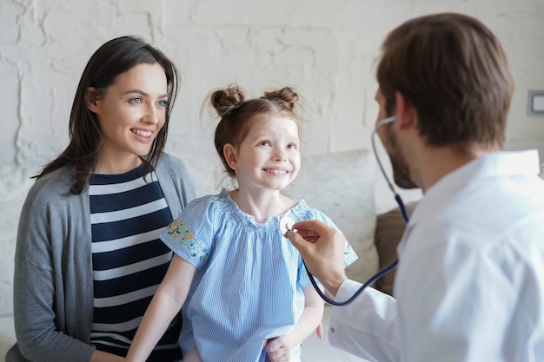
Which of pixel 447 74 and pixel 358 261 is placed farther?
pixel 358 261

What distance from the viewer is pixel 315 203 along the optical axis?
7.30ft

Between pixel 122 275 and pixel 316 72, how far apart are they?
1284 millimetres

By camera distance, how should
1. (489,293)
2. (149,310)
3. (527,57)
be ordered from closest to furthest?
(489,293) → (149,310) → (527,57)

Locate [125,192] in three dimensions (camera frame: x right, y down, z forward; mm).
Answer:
(-364, 28, 1571)

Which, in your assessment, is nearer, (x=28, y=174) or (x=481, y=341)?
(x=481, y=341)

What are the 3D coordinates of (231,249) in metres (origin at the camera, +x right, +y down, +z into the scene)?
(-0.09, 0.15, 1.42)

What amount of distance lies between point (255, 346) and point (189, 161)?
3.20 feet

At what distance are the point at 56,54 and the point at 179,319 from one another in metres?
1.13

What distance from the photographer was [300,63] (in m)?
2.48

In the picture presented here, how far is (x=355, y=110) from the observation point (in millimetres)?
2584

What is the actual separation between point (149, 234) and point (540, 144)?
194 cm

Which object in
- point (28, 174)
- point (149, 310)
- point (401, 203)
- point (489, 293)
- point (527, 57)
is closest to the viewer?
point (489, 293)

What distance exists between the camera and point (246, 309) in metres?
1.38

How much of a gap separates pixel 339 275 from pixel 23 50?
1516mm

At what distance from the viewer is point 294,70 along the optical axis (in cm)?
248

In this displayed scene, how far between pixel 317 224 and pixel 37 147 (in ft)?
4.44

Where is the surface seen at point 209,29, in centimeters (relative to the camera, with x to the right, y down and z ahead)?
(-23, -57, 237)

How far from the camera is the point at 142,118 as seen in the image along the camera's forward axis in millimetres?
1509

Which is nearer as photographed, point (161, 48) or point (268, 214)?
point (268, 214)

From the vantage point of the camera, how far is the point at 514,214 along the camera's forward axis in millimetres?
851

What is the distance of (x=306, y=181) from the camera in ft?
7.31

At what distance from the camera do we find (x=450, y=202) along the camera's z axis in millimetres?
859
